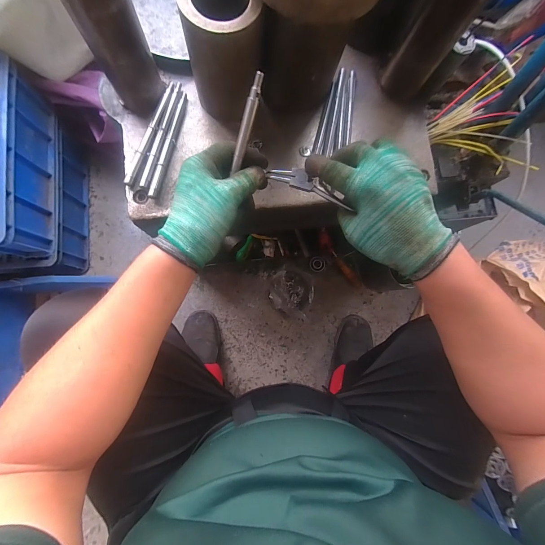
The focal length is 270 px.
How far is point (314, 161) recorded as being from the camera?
29.2 centimetres

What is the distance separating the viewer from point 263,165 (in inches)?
12.60

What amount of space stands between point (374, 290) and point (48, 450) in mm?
799

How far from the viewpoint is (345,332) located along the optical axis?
0.781 meters

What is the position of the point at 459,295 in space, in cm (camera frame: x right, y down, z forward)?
(18.4, 2.2, 27.0)

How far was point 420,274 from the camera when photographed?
27.4cm

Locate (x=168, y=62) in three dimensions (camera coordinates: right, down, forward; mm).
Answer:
(-152, -305, 399)

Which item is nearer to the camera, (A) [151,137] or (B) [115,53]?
(B) [115,53]

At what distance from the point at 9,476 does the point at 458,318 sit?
16.69 inches

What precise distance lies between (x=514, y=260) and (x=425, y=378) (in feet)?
1.588

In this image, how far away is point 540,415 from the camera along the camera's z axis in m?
0.267

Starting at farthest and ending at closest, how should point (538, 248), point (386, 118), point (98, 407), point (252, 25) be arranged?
point (538, 248) → point (386, 118) → point (252, 25) → point (98, 407)

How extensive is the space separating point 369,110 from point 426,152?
0.364ft

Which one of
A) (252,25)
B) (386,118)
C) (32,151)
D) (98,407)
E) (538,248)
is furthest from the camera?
(538,248)

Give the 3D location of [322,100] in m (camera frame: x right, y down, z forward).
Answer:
(0.076, -0.259, 0.415)

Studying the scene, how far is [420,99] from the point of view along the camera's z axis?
0.439 m

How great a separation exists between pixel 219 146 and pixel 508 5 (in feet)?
2.114

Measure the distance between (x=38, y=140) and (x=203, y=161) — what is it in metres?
0.602

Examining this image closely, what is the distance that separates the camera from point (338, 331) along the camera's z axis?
32.39 inches

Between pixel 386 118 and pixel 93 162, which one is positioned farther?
pixel 93 162

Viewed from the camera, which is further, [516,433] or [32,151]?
[32,151]

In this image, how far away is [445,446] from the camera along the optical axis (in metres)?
0.385

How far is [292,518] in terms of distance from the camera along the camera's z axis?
252mm
